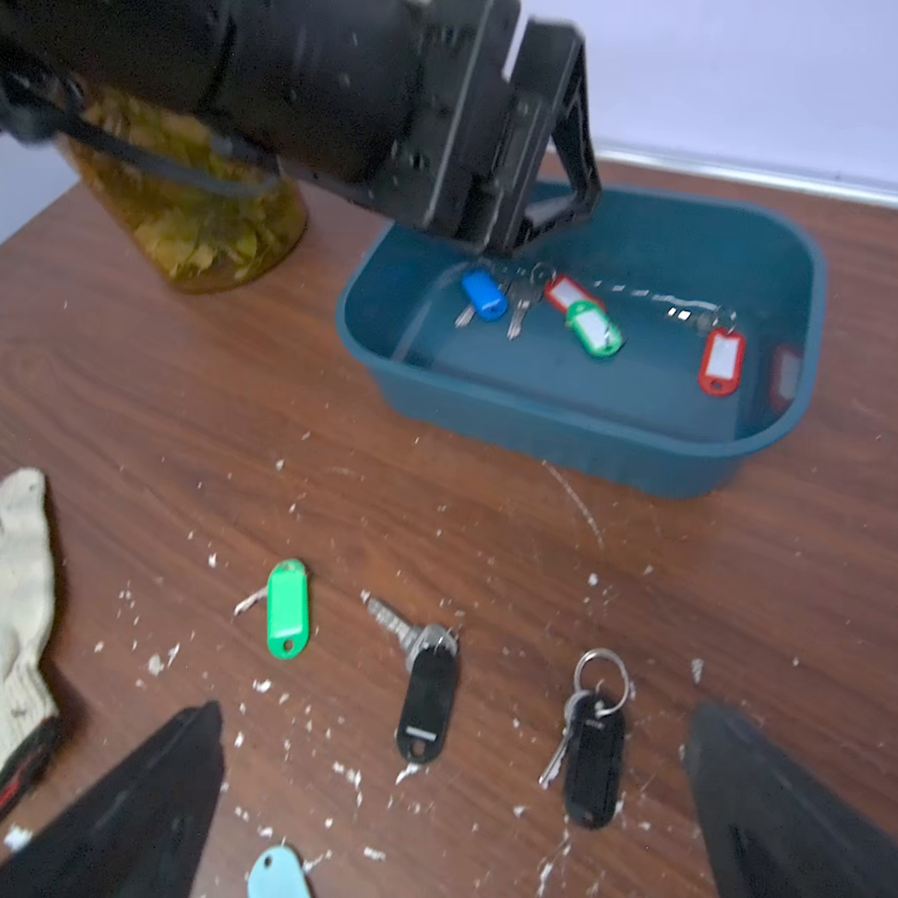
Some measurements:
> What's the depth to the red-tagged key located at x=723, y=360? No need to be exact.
Approx. 0.31 m
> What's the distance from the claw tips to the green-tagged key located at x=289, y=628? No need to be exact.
Approx. 0.20 m
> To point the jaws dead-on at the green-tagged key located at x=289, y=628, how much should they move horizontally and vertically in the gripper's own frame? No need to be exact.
0.08 m left / 0.11 m down
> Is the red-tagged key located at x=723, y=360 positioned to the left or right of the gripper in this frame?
Right
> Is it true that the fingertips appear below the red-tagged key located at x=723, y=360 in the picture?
Yes
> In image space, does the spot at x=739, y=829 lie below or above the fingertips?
Below
